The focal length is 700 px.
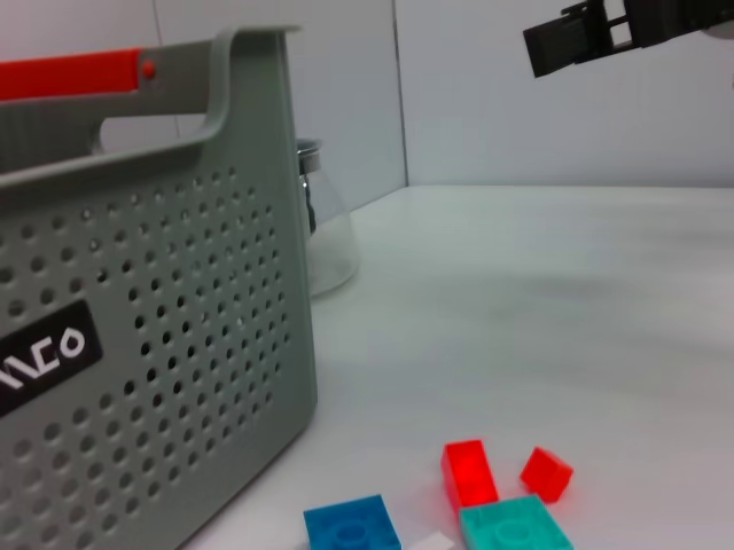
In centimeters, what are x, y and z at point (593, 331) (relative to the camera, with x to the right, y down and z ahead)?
(14.8, 3.3, 44.4)

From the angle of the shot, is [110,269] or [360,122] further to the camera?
[360,122]

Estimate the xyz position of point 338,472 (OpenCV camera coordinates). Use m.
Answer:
(-0.010, 0.089, 0.324)

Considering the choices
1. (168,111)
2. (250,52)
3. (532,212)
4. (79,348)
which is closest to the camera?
(79,348)

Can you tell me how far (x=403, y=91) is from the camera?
2.933ft

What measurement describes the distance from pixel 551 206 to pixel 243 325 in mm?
533

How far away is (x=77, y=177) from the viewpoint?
0.21 meters

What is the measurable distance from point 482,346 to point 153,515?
240 millimetres

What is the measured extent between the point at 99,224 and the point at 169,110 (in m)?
0.18

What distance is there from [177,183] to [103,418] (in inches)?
3.37

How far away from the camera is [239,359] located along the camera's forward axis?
0.29 meters

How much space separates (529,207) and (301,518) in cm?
53.5

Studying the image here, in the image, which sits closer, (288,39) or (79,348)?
(79,348)

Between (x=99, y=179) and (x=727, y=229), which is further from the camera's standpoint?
(x=727, y=229)

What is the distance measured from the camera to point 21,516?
8.28 inches

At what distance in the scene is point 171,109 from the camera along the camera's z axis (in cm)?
38.6

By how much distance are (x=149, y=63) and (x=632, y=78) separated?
1.895ft

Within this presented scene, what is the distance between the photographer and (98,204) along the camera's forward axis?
0.730ft

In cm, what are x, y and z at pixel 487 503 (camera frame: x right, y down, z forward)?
(5.0, 8.7, 27.2)

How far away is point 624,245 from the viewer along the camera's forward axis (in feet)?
1.98

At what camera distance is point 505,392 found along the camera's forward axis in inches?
15.01

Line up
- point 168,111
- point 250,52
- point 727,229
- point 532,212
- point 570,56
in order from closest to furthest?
point 250,52, point 570,56, point 168,111, point 727,229, point 532,212

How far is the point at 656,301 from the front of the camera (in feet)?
1.57
